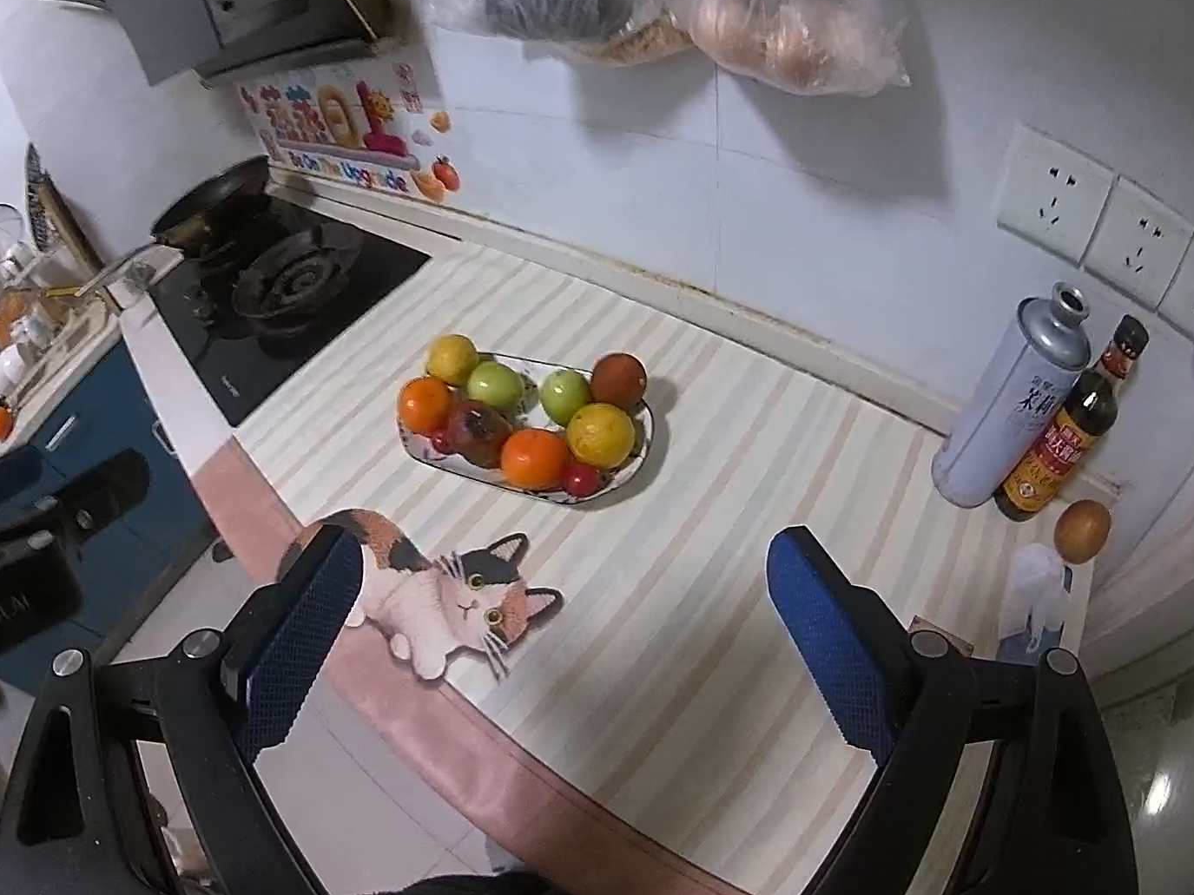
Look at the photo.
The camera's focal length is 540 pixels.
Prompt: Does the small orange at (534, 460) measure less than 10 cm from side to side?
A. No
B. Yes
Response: B

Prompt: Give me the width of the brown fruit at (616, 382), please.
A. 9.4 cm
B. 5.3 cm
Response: B

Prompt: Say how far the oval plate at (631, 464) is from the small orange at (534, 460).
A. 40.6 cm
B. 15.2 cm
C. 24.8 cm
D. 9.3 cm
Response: D

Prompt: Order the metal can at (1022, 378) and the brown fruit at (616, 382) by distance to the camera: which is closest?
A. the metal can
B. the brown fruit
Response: A

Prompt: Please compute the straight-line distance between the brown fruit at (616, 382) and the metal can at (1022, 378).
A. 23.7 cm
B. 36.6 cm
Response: B

